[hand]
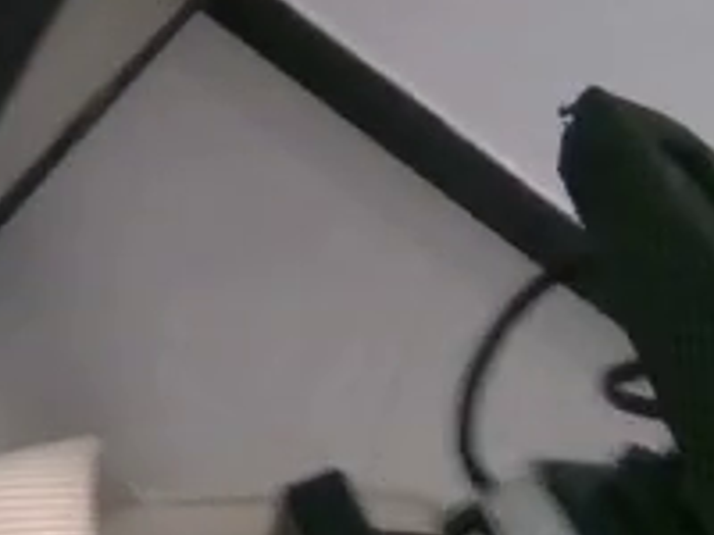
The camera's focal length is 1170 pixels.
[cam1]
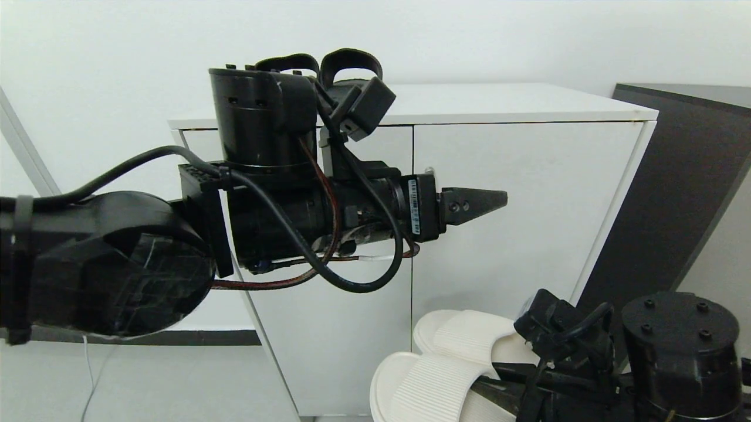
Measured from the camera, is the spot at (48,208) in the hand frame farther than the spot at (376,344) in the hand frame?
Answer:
No
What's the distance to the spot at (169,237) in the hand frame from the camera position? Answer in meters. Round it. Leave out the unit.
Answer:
1.16
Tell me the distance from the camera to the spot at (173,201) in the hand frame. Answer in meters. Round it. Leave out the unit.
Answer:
1.19
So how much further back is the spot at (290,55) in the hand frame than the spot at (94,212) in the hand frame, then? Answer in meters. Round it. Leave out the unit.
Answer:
0.22
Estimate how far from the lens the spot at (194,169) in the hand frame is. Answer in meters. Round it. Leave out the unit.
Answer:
1.24
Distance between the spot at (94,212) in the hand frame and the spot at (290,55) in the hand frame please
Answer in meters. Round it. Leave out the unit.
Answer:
0.34
